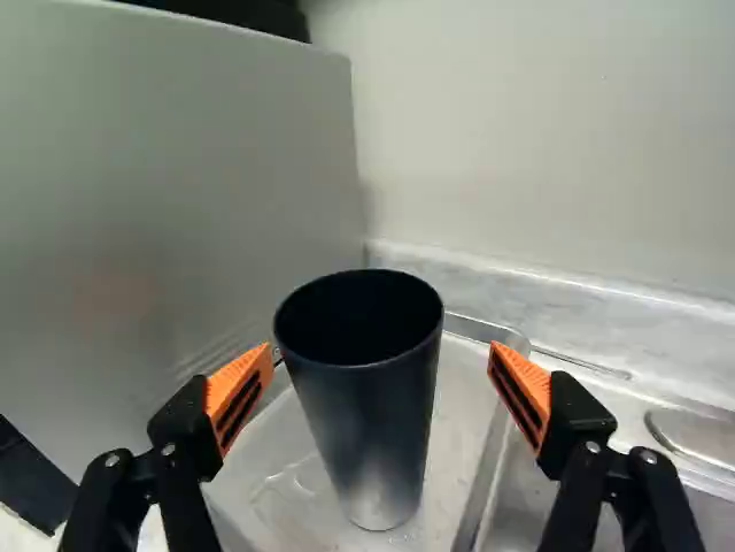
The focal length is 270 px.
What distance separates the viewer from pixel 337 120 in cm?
29.3

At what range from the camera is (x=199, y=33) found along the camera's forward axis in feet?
0.564

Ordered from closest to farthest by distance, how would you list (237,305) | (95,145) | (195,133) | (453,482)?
(95,145) → (195,133) → (453,482) → (237,305)

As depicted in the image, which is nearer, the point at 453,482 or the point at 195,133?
the point at 195,133

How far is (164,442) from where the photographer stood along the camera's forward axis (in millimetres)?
100

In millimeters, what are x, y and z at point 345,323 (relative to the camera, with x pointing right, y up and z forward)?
(-23, -25, 188)

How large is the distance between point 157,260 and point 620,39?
0.413m

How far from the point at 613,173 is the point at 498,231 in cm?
12.3

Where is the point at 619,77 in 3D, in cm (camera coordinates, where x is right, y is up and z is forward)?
(21.8, 19.0, 23.9)

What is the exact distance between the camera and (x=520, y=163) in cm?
30.8

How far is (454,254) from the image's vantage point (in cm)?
38.6

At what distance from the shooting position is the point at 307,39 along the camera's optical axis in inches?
10.61

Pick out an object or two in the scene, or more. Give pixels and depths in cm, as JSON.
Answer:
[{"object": "dark cup", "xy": [364, 424], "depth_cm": 12.2}, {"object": "shallow metal tray", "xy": [454, 404], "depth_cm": 28.2}]

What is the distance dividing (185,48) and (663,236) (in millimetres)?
435

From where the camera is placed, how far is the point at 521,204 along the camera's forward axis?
0.325 meters

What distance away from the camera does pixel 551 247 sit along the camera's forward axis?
329 millimetres

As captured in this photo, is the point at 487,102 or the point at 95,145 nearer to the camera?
the point at 95,145

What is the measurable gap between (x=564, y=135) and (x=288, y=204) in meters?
0.288
